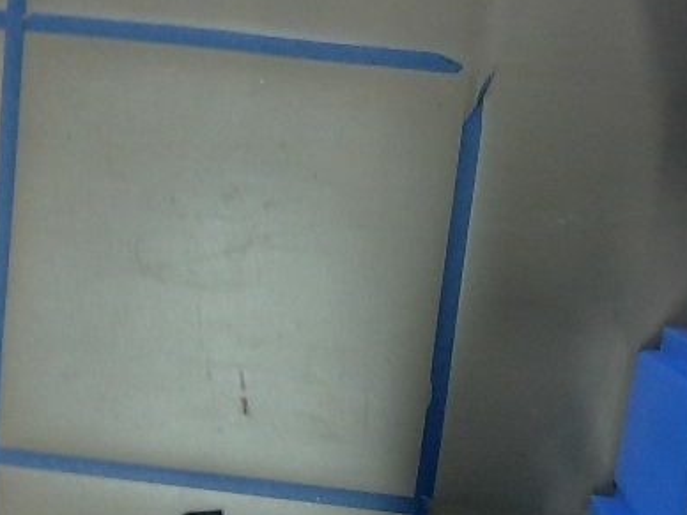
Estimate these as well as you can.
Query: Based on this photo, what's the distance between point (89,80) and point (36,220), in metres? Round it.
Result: 0.08 m
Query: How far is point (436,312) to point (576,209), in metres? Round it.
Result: 0.09 m
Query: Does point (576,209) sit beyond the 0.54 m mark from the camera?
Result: no
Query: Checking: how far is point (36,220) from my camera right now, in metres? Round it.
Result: 0.44 m
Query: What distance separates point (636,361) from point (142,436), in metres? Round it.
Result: 0.26 m
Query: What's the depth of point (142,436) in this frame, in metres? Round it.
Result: 0.44 m
